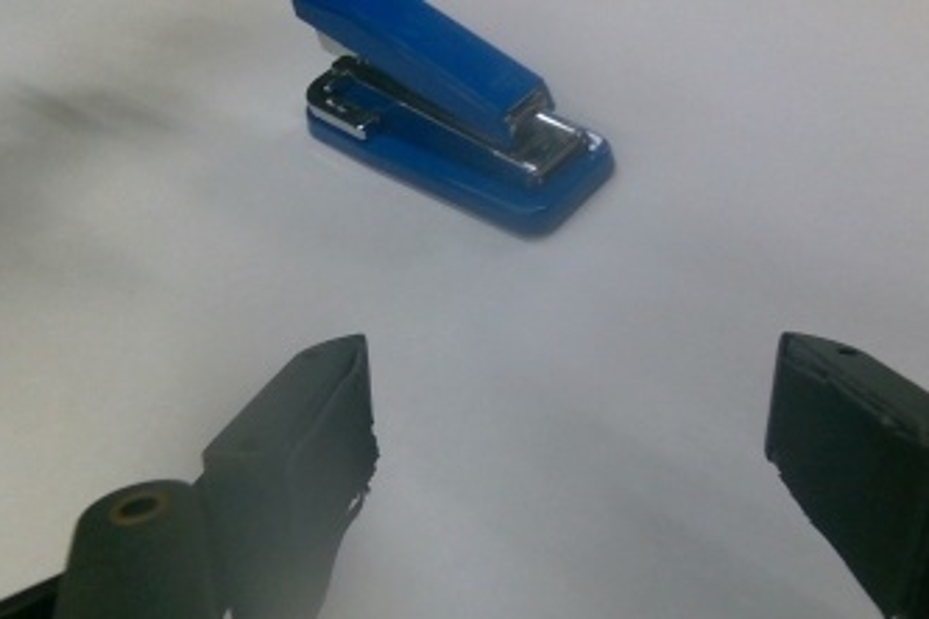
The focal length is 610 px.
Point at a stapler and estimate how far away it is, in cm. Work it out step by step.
Location: (428, 104)
Opposite edges: (406, 179), (477, 37)
Size in pixels = √((477 - 406)² + (179 - 37)²) = 159 px
Physical size ≈ 5.5 cm
Distance from the camera = focal length · physical size / size in pixels = 610 · 5.5 / 159 = 21.1 cm
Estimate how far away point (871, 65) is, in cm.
23.5
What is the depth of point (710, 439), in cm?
15.7
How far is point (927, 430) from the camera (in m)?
0.07
